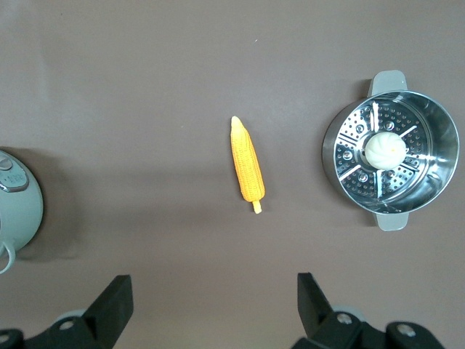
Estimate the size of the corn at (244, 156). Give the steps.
True size ≈ 20.9 cm
Edges: (234, 116), (258, 212)
Size in the image = √((258 − 234)² + (212 − 116)²) = 99 px
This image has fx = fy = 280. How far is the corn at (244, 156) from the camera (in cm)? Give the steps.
Distance from the camera = focal length × true size / size in the image = 280 × 20.9 / 99 = 59.1 cm
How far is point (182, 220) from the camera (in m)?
0.635
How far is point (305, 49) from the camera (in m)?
0.574
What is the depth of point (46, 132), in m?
0.615
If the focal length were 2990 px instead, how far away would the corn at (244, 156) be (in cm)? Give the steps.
Distance from the camera = focal length × true size / size in the image = 2990 × 20.9 / 99 = 631.2 cm
